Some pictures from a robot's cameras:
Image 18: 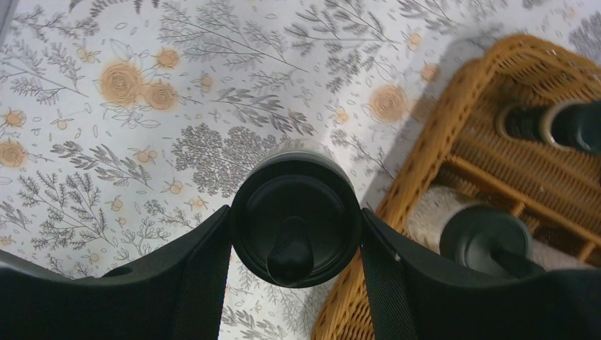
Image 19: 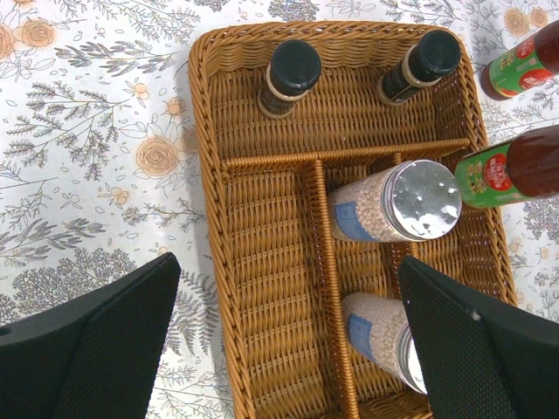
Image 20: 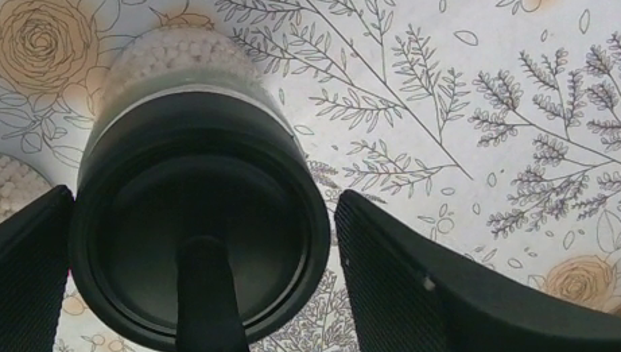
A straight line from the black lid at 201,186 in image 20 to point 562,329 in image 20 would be 75 mm long.
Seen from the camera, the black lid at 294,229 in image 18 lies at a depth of 118 mm.
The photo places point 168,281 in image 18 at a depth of 70 mm.
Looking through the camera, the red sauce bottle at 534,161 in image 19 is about 255 mm away.
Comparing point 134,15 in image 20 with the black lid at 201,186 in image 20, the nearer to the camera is the black lid at 201,186 in image 20.
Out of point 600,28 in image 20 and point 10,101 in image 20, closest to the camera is point 10,101 in image 20.
